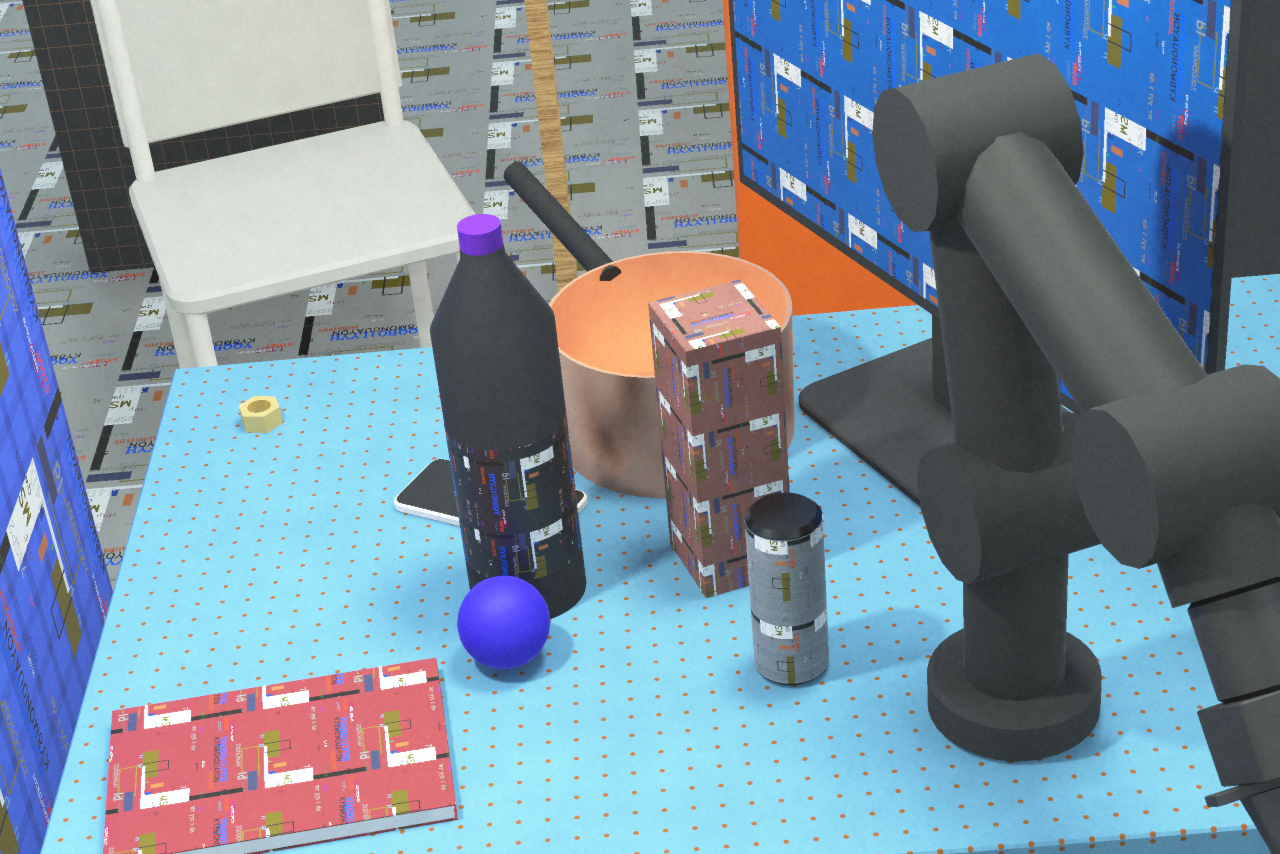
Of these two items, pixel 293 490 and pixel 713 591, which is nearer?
pixel 713 591

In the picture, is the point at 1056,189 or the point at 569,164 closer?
the point at 1056,189

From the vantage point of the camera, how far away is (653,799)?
1469 millimetres

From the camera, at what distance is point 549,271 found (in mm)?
3885

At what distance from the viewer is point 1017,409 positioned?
1.364 metres

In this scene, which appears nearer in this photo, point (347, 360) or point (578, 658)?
point (578, 658)

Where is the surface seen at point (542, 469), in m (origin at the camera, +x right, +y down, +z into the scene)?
(-0.069, 0.030, 1.573)

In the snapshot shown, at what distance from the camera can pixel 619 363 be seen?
74.76 inches

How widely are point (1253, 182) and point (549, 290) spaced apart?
130.8 centimetres

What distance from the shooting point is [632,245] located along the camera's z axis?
3.940 m

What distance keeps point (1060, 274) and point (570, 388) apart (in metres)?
0.588

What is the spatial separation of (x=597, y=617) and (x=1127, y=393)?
55.7 centimetres

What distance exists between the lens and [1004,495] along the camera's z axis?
137.2 cm

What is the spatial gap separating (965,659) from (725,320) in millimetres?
289

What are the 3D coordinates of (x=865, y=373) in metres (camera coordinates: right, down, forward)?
(0.191, -0.045, 1.872)

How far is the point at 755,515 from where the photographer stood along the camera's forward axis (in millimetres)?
1499

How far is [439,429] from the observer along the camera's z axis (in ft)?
6.140
